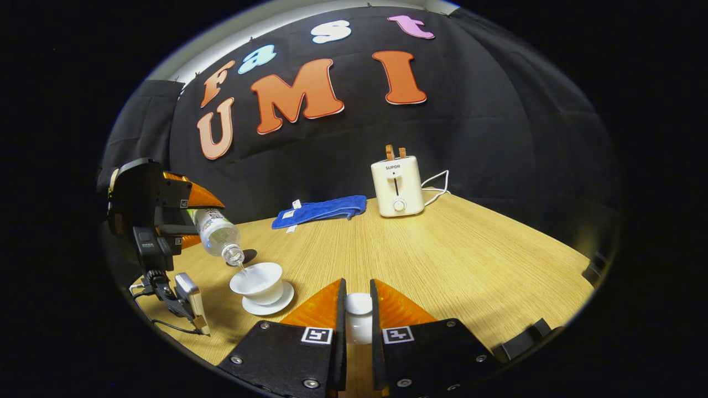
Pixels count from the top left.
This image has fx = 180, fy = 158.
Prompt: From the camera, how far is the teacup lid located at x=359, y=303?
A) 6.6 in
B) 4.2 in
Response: B

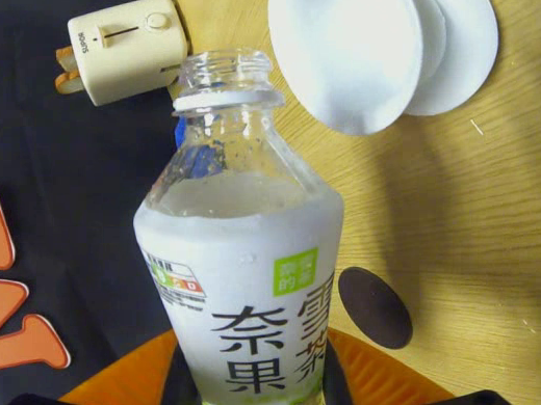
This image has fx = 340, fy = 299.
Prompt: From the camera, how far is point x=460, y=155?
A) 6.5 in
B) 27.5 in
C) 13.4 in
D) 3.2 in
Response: A

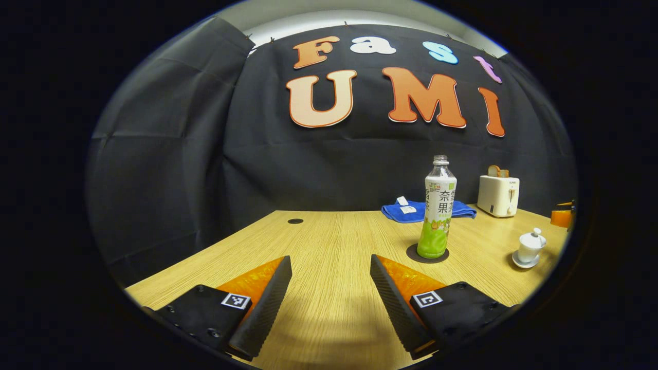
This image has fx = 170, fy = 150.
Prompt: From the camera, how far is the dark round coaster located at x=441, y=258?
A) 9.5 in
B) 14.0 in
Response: A

